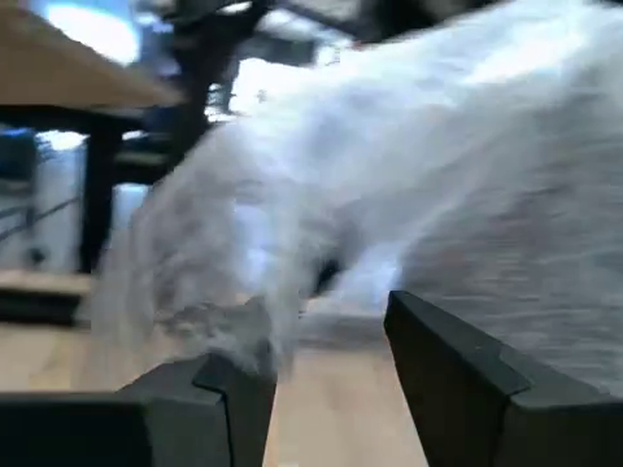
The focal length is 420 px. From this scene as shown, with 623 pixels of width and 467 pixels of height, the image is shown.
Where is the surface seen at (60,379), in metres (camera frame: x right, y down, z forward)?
(-0.266, 0.154, 0.433)

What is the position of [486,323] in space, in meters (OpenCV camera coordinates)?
(0.051, 0.027, 0.124)

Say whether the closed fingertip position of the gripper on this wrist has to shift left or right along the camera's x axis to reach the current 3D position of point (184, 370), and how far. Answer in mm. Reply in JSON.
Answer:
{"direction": "left", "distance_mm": 27}

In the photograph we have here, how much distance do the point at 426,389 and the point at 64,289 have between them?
0.571 meters

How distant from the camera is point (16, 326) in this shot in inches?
20.45

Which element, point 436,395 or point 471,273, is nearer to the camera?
point 436,395

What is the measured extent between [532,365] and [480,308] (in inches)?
2.28

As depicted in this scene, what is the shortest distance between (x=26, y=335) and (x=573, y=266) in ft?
1.912

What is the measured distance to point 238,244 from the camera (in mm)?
95

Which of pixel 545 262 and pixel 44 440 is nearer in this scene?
pixel 44 440

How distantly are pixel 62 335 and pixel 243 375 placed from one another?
555mm

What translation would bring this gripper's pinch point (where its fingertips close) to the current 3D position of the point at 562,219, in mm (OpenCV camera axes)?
(66, -24, 14)

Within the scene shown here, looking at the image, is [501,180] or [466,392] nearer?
[466,392]

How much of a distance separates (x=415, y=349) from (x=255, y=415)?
0.036 meters

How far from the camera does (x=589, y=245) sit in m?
0.124

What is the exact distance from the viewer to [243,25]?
432 mm

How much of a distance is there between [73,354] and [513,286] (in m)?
0.508

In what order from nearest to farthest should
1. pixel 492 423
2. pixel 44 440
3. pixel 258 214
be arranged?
pixel 44 440
pixel 492 423
pixel 258 214

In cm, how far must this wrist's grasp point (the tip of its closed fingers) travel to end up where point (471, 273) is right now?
4.2

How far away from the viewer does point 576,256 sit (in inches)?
4.88

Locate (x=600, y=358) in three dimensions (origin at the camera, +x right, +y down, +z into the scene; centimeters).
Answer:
(8.4, 3.7, 12.3)

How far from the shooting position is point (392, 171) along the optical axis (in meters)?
0.120

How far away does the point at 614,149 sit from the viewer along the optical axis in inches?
4.82

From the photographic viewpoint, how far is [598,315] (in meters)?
0.124

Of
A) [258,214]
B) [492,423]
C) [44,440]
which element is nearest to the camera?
[44,440]

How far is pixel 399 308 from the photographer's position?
3.84 inches
